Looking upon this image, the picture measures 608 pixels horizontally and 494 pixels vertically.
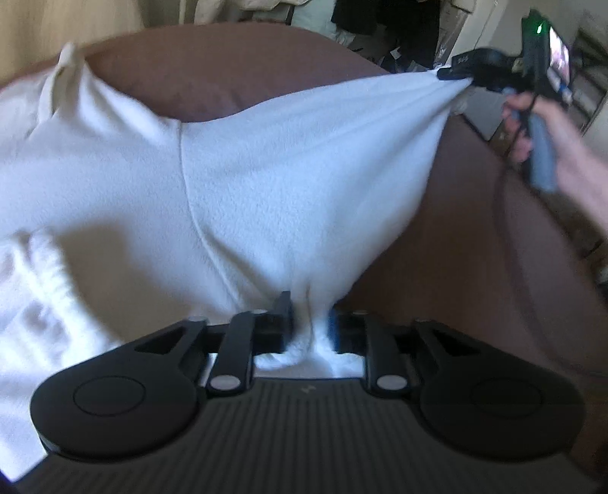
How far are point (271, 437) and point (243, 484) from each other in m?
0.01

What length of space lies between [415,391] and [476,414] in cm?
1.7

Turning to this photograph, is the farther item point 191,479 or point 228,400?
point 228,400

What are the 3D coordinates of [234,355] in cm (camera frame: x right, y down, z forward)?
(-2.1, 3.1, 7.6)

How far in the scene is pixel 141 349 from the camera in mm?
74

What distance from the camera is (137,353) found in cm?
6.7

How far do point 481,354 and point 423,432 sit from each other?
0.04 meters

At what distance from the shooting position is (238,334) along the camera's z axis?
8.9 centimetres

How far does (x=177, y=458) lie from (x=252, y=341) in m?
0.05

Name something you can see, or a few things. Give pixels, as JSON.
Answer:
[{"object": "white garment", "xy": [296, 171]}, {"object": "brown bed", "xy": [475, 247]}]

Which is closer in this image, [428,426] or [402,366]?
[428,426]

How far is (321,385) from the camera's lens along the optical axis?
6.3 cm

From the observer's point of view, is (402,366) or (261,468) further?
(402,366)

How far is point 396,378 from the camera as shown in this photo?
6.4cm

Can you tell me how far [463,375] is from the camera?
0.06 metres

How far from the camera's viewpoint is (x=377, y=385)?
6.2 cm

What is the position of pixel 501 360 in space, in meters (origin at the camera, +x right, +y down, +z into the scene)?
(0.055, 0.032, 0.063)

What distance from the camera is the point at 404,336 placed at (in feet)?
0.31
